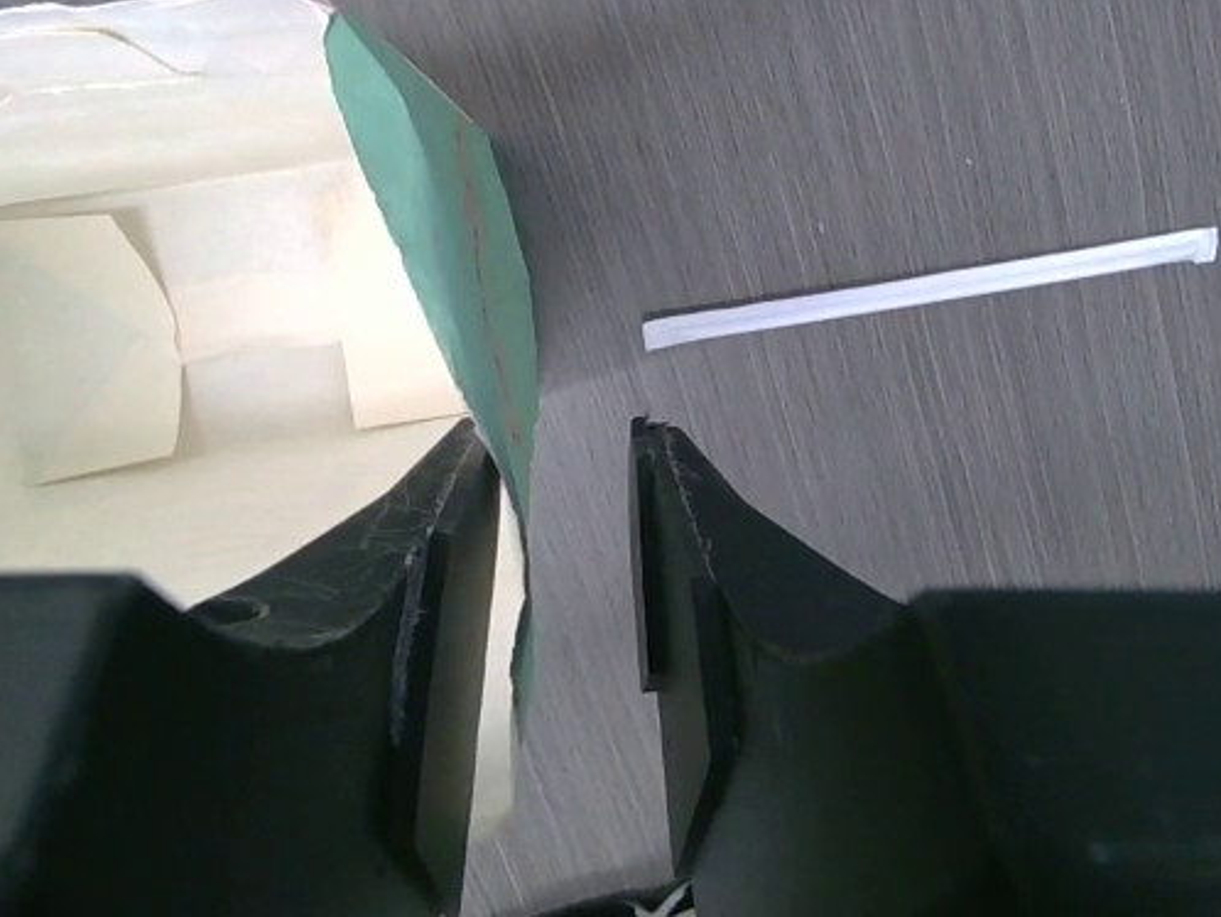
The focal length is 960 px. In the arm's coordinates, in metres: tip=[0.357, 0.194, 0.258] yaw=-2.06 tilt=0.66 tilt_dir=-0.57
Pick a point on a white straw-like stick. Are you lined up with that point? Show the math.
White straw-like stick: at (1190, 243)
Spot straight below the gripper: (541, 239)
Offset right in the picture: about 0.268 m
Offset up in the picture: about 0.000 m
Picture right, in the arm's axes = (cos(yaw), sin(yaw)) = (cos(-2.06), sin(-2.06)) = (-0.470, -0.883)
Picture up, in the arm's axes = (-sin(yaw), cos(yaw)) = (0.883, -0.470)
Move = offset right * picture right + offset up * picture up = 0.268 * (-0.470, -0.883) + 0.000 * (0.883, -0.470) = (-0.126, -0.237) m
Goal = tip + move = (0.357, 0.194) + (-0.126, -0.237) = (0.231, -0.043) m
Distance to move = sqrt((-0.126)^2 + (-0.237)^2) = 0.268 m
Lined up (within 0.02 m)? 0.268 >= 0.02, so no
